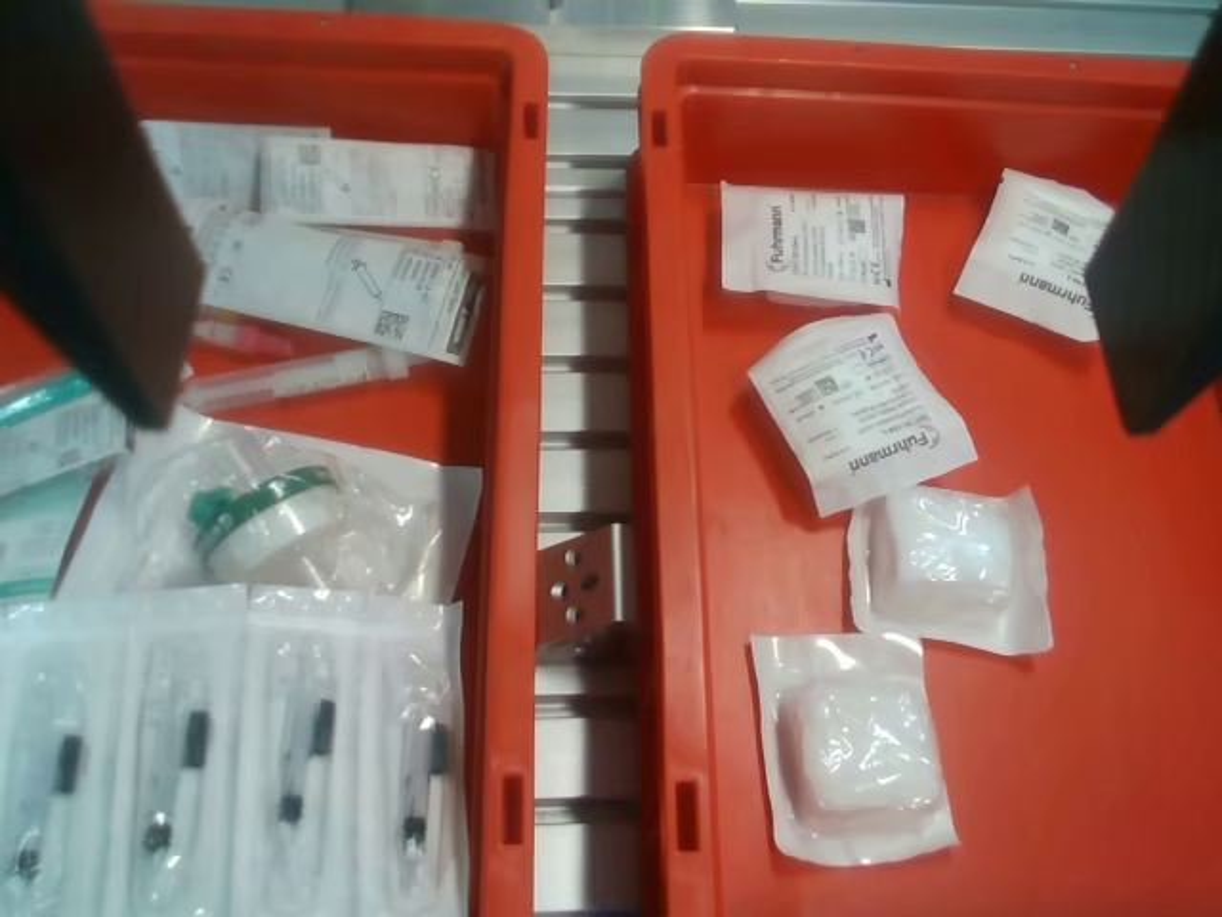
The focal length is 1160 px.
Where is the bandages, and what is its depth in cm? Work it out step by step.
Pixel: (860, 411)
Opposite edges: (816, 324), (902, 488)
Span in pixels = sqrt((902 - 816)^2 + (488 - 324)^2) = 185 px
Physical span: about 8.2 cm
Distance = focal length * physical span / span in pixels = 1160 * 8.2 / 185 = 51.4 cm
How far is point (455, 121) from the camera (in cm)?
55.1
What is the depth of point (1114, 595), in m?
0.50
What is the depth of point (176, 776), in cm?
37.2
